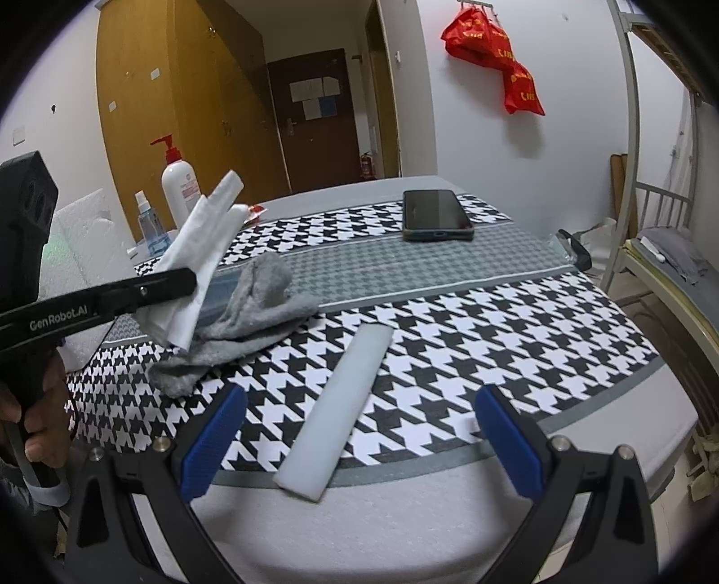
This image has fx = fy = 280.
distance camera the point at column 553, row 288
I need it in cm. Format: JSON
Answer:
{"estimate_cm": 18.7}
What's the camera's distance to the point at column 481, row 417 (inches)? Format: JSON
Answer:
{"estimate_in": 3.9}
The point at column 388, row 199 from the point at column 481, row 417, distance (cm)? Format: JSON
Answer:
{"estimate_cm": 37.0}
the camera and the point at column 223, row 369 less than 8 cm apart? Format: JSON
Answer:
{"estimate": false}
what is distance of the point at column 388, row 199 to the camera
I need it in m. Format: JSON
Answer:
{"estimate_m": 0.404}
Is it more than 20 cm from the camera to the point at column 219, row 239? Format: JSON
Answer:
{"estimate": false}
